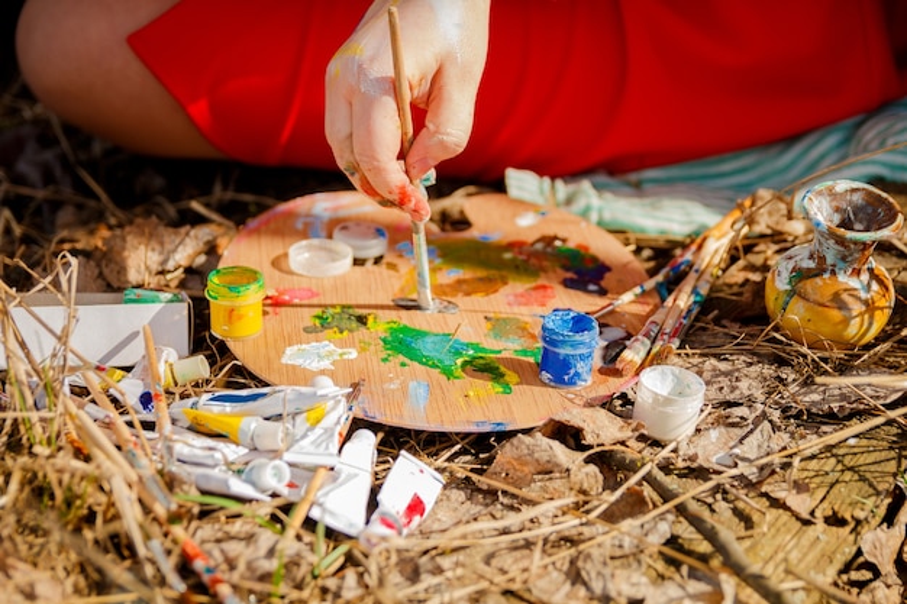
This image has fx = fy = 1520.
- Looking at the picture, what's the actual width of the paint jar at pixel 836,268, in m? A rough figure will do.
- Roughly 0.07 m.
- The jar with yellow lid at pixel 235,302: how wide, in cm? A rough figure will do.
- Maybe 3 cm.
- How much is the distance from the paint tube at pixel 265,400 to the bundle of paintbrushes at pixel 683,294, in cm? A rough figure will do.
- Somewhere around 28 cm.
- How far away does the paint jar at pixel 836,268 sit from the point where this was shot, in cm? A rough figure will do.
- Depth: 91 cm.
